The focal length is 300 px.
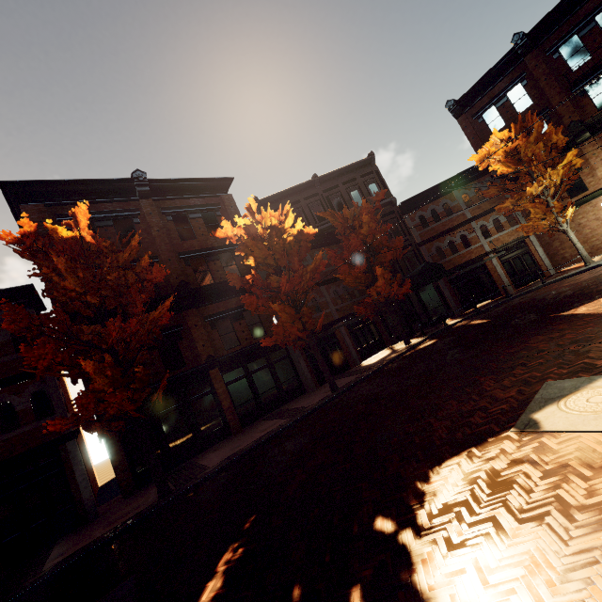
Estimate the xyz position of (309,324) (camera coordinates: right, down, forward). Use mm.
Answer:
(436, 1169, 14672)

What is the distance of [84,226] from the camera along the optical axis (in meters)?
9.30

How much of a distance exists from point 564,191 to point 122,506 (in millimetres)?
28500

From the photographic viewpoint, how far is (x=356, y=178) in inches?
961

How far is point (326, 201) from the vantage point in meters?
23.9

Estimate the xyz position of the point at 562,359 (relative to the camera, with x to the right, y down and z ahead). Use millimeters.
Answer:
(6243, 1406, 7199)

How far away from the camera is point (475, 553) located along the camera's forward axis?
10.9ft

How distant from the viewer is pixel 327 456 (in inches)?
306

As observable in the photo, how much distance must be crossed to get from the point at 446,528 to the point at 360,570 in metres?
1.21

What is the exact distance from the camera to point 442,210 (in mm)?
23375

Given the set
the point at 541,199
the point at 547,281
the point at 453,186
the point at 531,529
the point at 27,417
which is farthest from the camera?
the point at 453,186

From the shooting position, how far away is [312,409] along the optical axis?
13219 mm

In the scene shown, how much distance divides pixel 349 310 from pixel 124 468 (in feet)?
50.6

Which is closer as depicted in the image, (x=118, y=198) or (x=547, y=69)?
(x=118, y=198)

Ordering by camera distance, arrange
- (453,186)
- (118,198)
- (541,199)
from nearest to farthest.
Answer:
1. (118,198)
2. (541,199)
3. (453,186)

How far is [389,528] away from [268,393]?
44.2ft

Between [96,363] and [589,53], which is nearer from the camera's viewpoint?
[96,363]

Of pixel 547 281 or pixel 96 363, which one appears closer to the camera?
pixel 96 363

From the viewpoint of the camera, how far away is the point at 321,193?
945 inches

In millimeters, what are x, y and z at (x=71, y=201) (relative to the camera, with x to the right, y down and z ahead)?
(-11628, -5017, 15219)

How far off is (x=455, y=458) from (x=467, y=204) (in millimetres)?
23064

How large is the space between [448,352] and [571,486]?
1002cm

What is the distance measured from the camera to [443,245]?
914 inches
